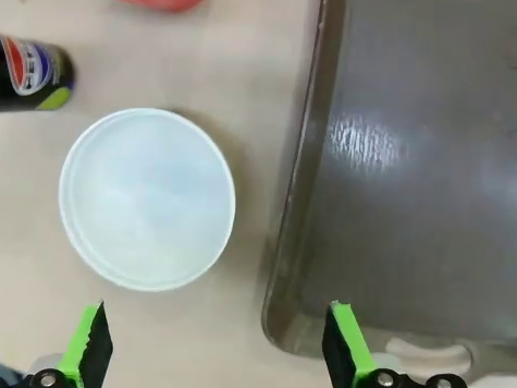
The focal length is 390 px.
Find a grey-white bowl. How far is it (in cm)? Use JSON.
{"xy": [147, 198], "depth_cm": 28.1}
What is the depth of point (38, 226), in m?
0.30
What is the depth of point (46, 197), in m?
0.30
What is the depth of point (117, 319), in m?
0.31
